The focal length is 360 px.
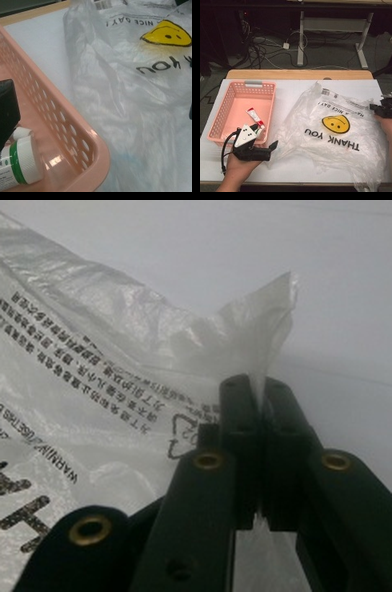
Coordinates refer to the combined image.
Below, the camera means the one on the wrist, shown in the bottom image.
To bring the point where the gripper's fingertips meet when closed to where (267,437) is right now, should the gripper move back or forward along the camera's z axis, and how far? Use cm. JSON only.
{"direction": "back", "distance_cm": 3.2}

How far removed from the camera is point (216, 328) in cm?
13.4

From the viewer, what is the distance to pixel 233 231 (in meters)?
0.17

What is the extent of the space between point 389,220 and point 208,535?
0.17m

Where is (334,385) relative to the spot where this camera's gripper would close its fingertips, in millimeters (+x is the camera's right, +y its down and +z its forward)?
(31, -10, 10)

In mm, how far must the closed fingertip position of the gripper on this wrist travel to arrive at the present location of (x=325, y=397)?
29

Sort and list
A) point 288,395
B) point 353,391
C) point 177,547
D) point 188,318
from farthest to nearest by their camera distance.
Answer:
point 188,318
point 353,391
point 288,395
point 177,547

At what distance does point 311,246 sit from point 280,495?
0.411ft

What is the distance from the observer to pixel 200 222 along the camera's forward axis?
17.4 cm

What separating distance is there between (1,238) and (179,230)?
9.1cm

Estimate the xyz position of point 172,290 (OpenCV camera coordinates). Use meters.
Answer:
(-0.010, -0.045, 0.153)

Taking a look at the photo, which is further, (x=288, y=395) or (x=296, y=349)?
(x=296, y=349)

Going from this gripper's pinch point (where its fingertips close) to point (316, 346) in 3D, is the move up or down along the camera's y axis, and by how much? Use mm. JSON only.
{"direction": "up", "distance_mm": 25}

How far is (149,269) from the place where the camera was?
16.1 centimetres

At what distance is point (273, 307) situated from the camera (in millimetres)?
114

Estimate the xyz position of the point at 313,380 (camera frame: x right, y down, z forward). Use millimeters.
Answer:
(42, -6, 124)

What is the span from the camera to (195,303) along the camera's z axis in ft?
0.48

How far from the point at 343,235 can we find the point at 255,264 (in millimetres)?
45

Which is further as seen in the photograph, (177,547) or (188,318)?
(188,318)

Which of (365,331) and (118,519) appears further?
(365,331)

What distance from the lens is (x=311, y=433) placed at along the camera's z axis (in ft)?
0.25

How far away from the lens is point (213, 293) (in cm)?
14.9

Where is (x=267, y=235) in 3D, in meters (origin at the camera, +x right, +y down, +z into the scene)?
(0.034, -0.076, 0.164)

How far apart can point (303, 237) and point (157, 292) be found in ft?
0.24

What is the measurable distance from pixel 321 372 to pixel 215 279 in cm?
6.3

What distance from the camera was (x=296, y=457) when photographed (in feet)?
0.24

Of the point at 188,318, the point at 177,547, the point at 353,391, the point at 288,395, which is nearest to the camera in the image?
the point at 177,547
